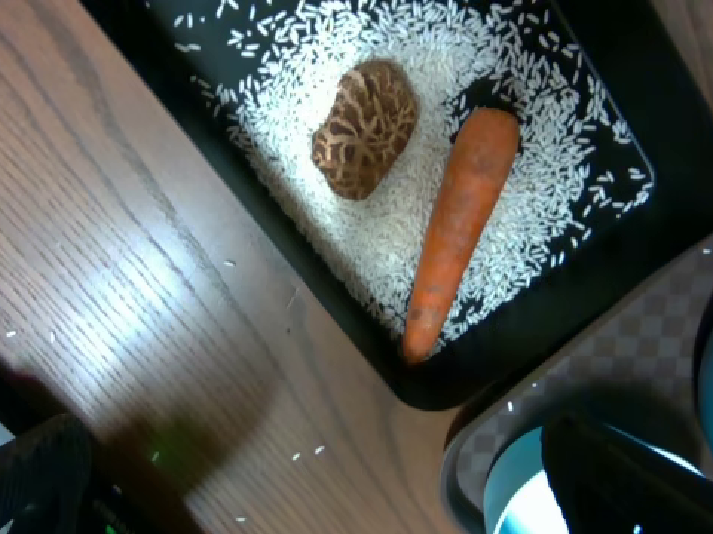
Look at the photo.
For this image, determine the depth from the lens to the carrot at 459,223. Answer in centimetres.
23.2
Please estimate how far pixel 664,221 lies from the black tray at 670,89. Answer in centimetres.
6.9
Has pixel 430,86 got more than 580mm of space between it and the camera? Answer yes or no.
No
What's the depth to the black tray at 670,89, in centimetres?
22.2
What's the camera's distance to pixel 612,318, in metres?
0.279
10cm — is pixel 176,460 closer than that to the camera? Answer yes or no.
No
